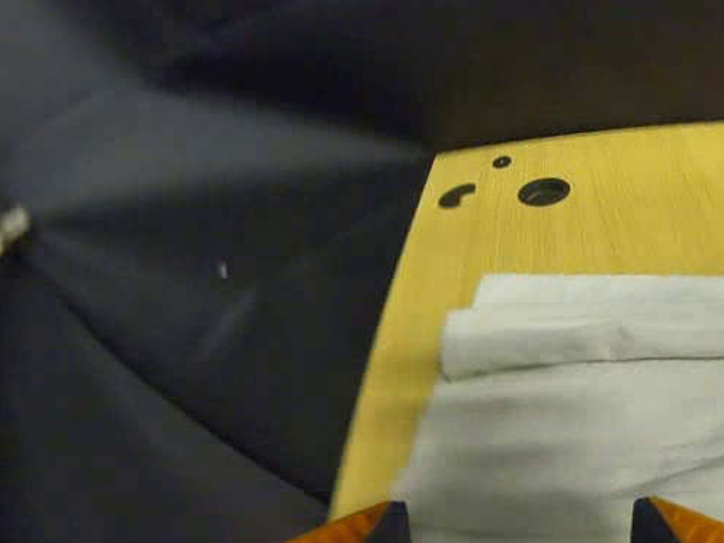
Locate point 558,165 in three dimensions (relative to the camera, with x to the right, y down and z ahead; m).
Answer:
(0.214, -0.139, 0.486)

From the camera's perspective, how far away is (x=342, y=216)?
60.0 cm

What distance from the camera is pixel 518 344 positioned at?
28.3 cm

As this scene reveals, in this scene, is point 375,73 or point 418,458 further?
point 375,73

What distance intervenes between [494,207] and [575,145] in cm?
16.6

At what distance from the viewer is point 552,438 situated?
0.223 meters

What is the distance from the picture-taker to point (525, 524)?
18.9 centimetres

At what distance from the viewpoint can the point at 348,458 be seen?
0.273 meters

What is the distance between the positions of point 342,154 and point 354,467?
0.430 m

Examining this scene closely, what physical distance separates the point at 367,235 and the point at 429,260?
0.669 feet

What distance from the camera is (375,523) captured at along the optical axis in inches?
4.84

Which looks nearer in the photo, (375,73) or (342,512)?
(342,512)

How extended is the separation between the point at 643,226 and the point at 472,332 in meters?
0.194

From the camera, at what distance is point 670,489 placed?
0.166 meters

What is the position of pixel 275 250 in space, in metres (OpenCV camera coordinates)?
(-0.109, -0.030, 0.580)

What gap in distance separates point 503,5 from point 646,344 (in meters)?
0.388

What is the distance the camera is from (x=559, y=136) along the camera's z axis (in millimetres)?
542

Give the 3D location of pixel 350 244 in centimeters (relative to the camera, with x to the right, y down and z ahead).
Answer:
(-1.6, -4.0, 61.1)

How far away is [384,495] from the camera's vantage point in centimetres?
23.8

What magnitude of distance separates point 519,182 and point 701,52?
0.268 m

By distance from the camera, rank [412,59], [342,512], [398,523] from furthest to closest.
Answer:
[412,59] → [342,512] → [398,523]

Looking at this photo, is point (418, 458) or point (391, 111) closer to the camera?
point (418, 458)

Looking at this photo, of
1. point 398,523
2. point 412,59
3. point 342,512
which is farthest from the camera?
point 412,59
